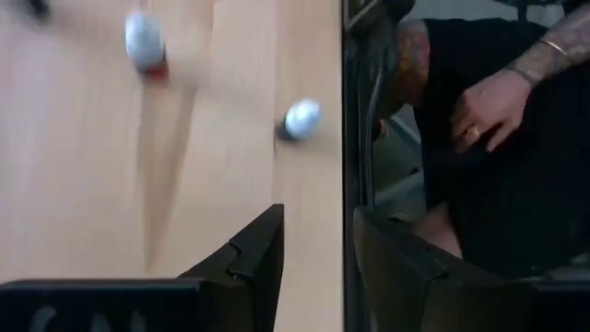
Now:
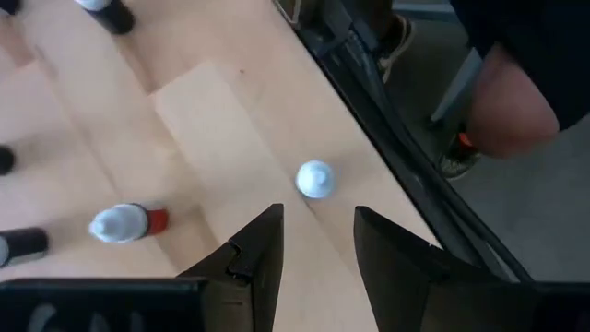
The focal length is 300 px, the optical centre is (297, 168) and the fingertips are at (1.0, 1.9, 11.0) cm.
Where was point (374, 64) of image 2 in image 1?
[384, 85]
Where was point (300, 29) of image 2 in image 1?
[347, 33]
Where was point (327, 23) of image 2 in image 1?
[369, 41]
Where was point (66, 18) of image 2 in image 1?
out of view
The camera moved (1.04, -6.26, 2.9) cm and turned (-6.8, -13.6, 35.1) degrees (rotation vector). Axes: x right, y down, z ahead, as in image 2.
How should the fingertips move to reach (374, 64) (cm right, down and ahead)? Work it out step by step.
Match in image 1: (384, 85)
Lens distortion: small
Corrected for the turn = (384, 85) rotated by (6.8, 13.6, -35.1) degrees = (383, -25)
Shift in y = -25 - 64 = -89 px
Pixels from centre = -25 - 168 = -193 px
Depth = (focal length · move down - pixels from centre · move ahead) / shift = (300 · (-6.26) - (-193) · 2.9) / (-89) = (-1878 - (-559.7)) / (-89) = -1318.3 / (-89) = 14.8 cm
Right of the camera = (x - centre x) · depth / focal length = (374 - 297) · 14.8 / 300 = 3.8 cm
Down from the camera = (y - centre y) · depth / focal length = (64 - 168) · 14.8 / 300 = -5.1 cm
Offset = (right, down, depth) - fingertips = (3.8, -5.1, 14.8) - (1.0, 1.9, 11.0) = (2.8, -7.0, 3.8) cm
Would the fingertips close on that exact spot? no
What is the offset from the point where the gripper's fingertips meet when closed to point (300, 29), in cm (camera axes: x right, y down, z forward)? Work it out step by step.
Match in image 1: (347, 33)
Lens distortion: small
Corrected for the turn = (347, 33) rotated by (6.8, 13.6, -35.1) degrees = (315, -43)
Shift in y = -43 - 29 = -72 px
Pixels from centre = -43 - 168 = -211 px
Depth = (focal length · move down - pixels from centre · move ahead) / shift = (300 · (-6.26) - (-211) · 2.9) / (-72) = (-1878 - (-611.9)) / (-72) = -1266.1 / (-72) = 17.6 cm
Right of the camera = (x - centre x) · depth / focal length = (300 - 297) · 17.6 / 300 = 0.2 cm
Down from the camera = (y - centre y) · depth / focal length = (29 - 168) · 17.6 / 300 = -8.2 cm
Offset = (right, down, depth) - fingertips = (0.2, -8.2, 17.6) - (1.0, 1.9, 11.0) = (-0.8, -10.1, 6.6) cm
Would the fingertips close on that exact spot? no
